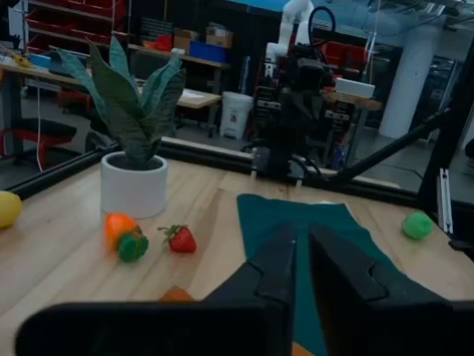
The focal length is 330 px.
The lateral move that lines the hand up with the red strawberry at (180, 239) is 12.9 cm to the left.
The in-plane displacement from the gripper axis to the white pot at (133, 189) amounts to 21.0 cm to the left and 10.9 cm down.
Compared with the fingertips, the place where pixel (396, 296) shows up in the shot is lower.
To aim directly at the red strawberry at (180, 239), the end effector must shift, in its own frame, down.
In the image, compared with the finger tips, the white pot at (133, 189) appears higher.
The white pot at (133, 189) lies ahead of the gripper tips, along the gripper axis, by 33.5 cm.
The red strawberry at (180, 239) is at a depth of 41.6 cm.
